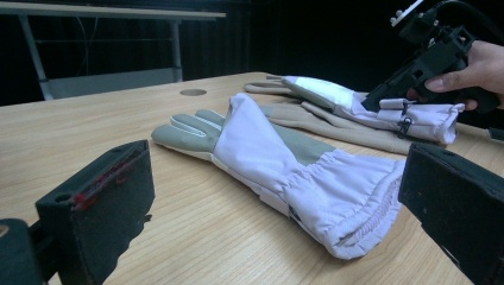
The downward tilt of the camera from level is 26°.
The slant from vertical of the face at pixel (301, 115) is 89°.
